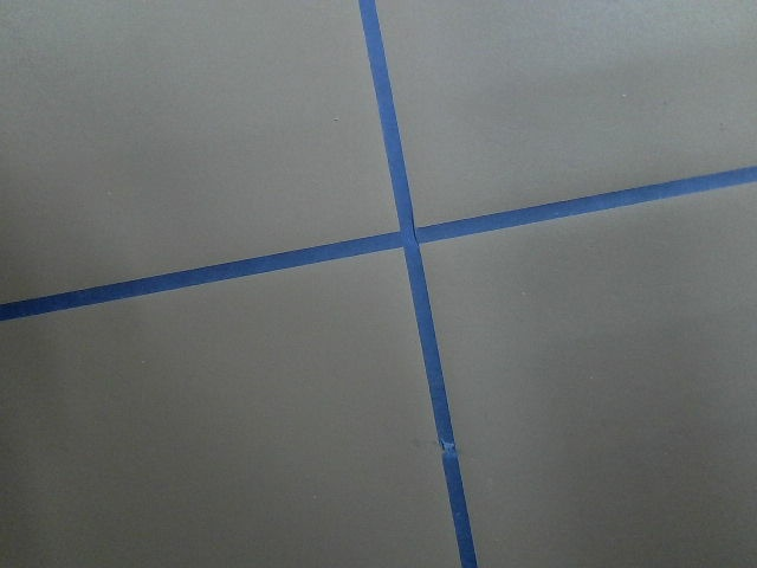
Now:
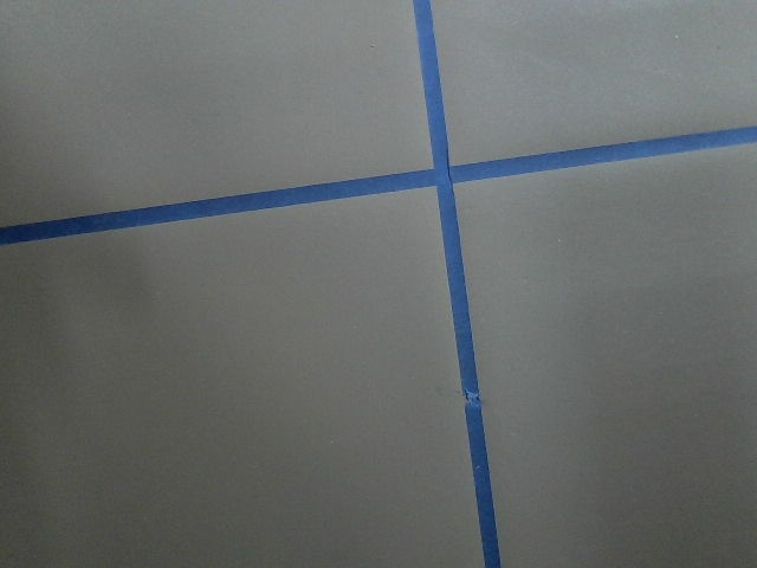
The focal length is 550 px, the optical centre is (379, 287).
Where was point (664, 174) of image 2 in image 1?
[619, 225]
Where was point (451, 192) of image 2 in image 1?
[417, 252]
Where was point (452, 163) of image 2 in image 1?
[417, 225]
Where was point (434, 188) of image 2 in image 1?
[401, 249]
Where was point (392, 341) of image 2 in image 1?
[368, 397]
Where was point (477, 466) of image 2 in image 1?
[456, 514]
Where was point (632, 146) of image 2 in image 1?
[587, 200]
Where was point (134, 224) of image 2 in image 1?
[117, 297]
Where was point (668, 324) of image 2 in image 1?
[633, 368]
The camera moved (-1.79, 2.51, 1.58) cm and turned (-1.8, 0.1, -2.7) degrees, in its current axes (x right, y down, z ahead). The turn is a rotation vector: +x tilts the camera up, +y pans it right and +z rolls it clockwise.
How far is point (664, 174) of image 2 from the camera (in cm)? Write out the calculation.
Match in image 1: (619, 225)
Lens distortion: small
With the camera's turn undone = (619, 225) rotated by (1.8, -0.1, 2.7) degrees = (622, 219)
Shift in y = 219 − 174 = 45 px
Pixels from centre = 219 − 287 = -68 px
Depth = (focal length × move down − pixels from centre × move ahead) ÷ shift = (550 × 2.51 − (-68) × 1.58) ÷ 45 = (1380.5 − (-107.44)) ÷ 45 = 1487.94 ÷ 45 = 33.1 cm
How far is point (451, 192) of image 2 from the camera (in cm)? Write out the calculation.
Match in image 1: (417, 252)
Lens distortion: small
With the camera's turn undone = (417, 252) rotated by (1.8, -0.1, 2.7) degrees = (418, 236)
Shift in y = 236 − 192 = 44 px
Pixels from centre = 236 − 287 = -51 px
Depth = (focal length × move down − pixels from centre × move ahead) ÷ shift = (550 × 2.51 − (-51) × 1.58) ÷ 44 = (1380.5 − (-80.58)) ÷ 44 = 1461.08 ÷ 44 = 33.2 cm
